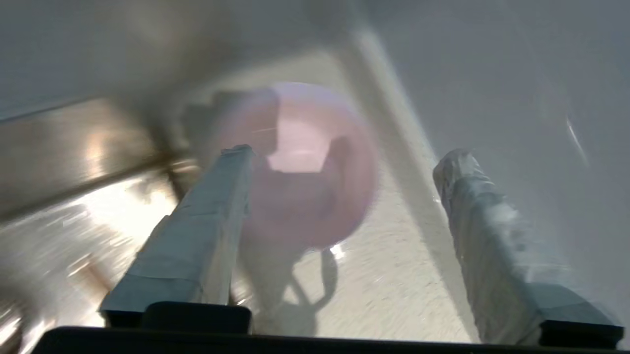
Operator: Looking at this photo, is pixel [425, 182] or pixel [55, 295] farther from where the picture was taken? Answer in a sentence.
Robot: Pixel [55, 295] is further.
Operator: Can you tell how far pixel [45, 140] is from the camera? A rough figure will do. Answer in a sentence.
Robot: I'd estimate 10 in.
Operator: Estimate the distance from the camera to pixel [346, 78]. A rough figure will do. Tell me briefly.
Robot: 11 in from the camera.
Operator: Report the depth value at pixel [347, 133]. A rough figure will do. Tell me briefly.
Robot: 11 in.
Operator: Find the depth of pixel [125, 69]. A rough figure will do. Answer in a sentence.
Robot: That's 10 in.
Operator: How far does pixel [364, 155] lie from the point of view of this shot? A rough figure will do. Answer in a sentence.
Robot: The camera is 11 in from pixel [364, 155].
